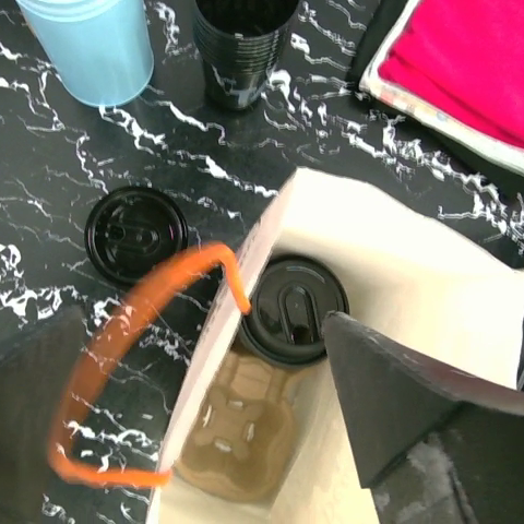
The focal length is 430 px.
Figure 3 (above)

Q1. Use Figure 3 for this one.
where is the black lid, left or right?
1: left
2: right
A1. 1

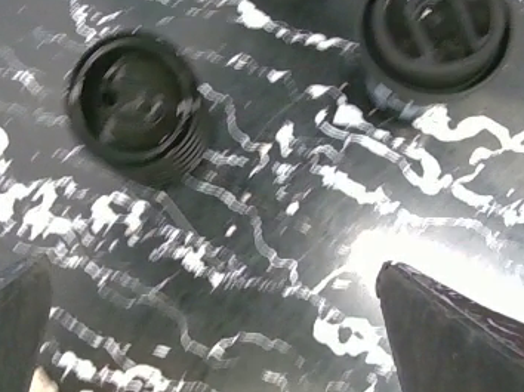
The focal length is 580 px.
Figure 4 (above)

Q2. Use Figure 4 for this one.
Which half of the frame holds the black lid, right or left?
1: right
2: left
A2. 2

